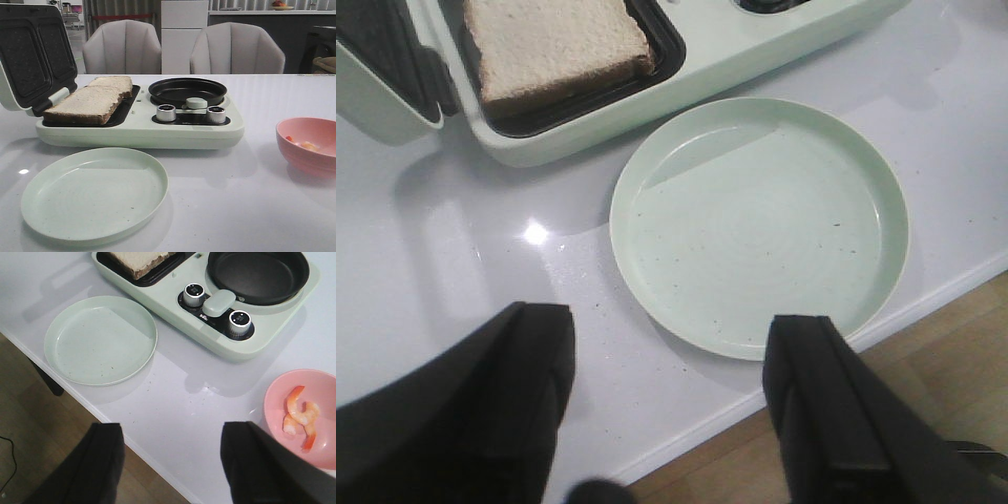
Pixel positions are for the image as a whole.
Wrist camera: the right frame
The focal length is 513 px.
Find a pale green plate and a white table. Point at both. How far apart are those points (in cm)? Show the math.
Pale green plate: at (759, 226), depth ≈ 34.0 cm
White table: at (461, 273), depth ≈ 34.9 cm
Offset in the image plane ≈ 20.2 cm
Depth offset = 34.9 − 34.0 = 0.9 cm
Distance = √(offset in the image plane² + depth offset²) = √(20.2² + 0.9²) = 20.2 cm
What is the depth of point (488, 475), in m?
0.074
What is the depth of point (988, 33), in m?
0.404
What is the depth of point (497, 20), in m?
0.336
